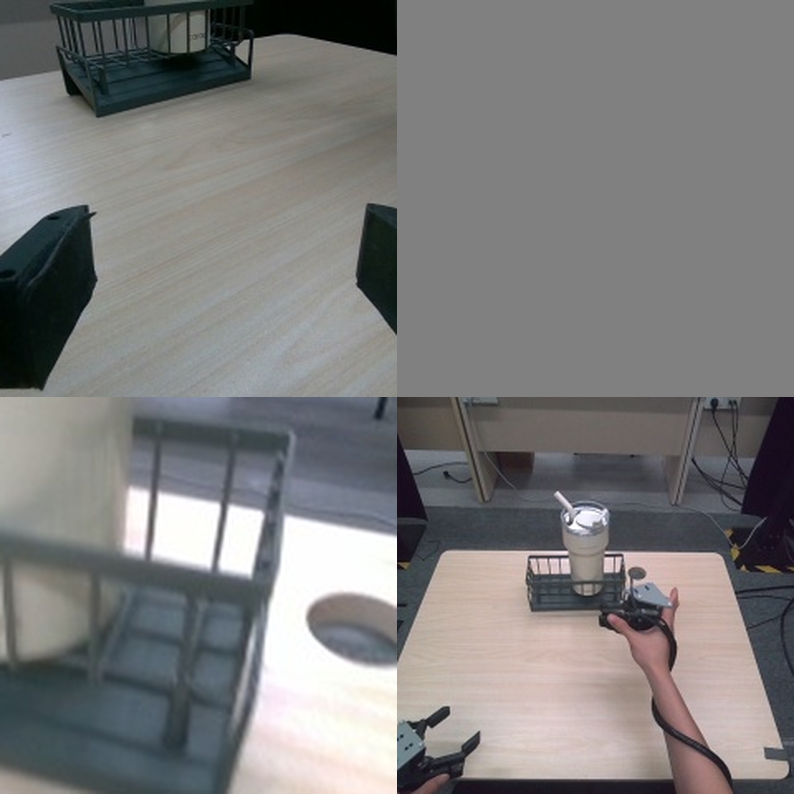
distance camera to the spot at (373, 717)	0.294 m
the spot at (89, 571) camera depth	0.187 m
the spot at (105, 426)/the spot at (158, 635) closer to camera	the spot at (105, 426)
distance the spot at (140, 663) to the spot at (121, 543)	0.055 m
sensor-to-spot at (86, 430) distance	0.186 m
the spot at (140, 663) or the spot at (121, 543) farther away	the spot at (140, 663)
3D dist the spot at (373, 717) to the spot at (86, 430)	0.173 m
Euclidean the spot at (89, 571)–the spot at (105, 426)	0.042 m
